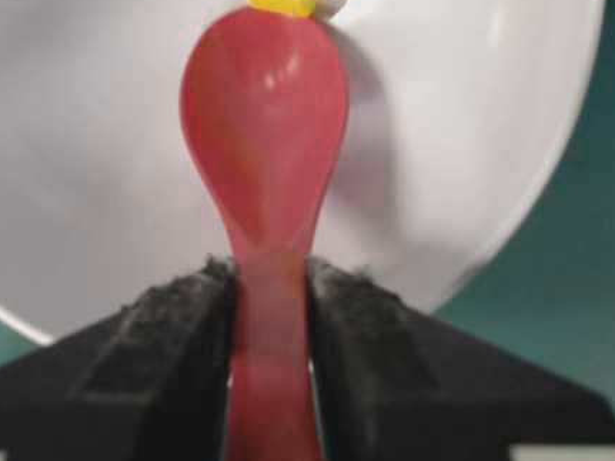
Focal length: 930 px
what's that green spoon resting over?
the spoon is red, over a white dish
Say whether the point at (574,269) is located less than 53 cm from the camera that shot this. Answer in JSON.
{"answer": true}
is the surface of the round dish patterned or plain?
it looks plain and smooth, with no printed pattern.
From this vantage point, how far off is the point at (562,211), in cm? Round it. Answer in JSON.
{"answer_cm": 23}
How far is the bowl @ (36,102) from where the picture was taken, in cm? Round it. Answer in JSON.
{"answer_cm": 21}
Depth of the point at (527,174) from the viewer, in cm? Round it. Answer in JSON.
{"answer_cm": 17}
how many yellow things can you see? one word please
one
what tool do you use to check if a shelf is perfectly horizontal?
a spirit level
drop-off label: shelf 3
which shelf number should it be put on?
it should go on shelf 3.
